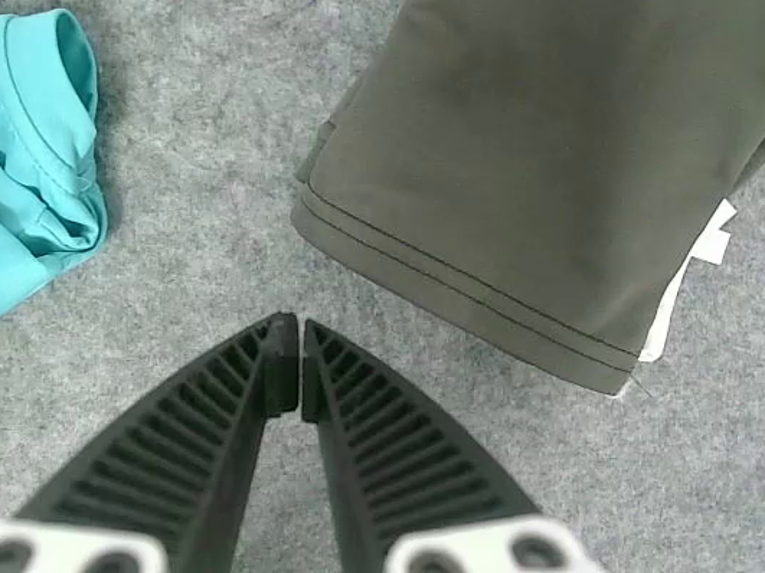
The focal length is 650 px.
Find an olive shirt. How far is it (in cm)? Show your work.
Position in the image: (561, 127)
Edge pixels: (395, 24), (712, 213)
Span in pixels = √((712 − 395)² + (213 − 24)²) = 369 px
Real span ≈ 13.5 cm
Distance = focal length × real span ÷ span in pixels = 650 × 13.5 ÷ 369 = 23.8 cm
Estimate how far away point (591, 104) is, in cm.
24.0
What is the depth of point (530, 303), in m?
0.242
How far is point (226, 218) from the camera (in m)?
0.277
